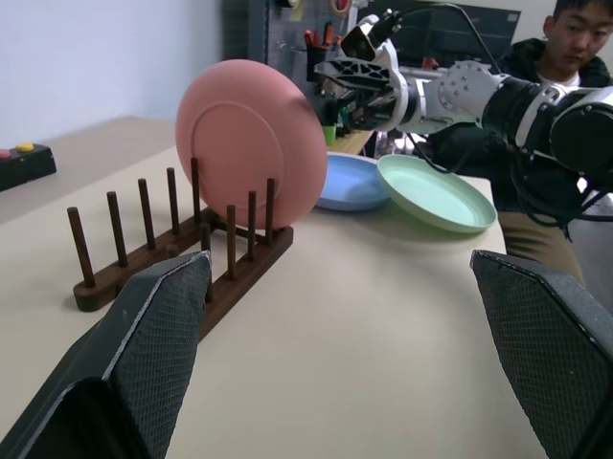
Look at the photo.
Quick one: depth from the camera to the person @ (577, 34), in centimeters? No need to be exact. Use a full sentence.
The camera sees the person @ (577, 34) at a depth of 90cm.
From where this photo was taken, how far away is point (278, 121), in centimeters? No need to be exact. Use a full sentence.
In this image, the depth of point (278, 121) is roughly 37cm.
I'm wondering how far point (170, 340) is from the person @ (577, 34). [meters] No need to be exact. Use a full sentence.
The vector from the person @ (577, 34) to point (170, 340) has a length of 1.18m.
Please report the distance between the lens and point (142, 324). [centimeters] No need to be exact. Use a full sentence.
Looking through the camera, point (142, 324) is about 6cm away.
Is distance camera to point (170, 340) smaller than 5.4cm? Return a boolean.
false
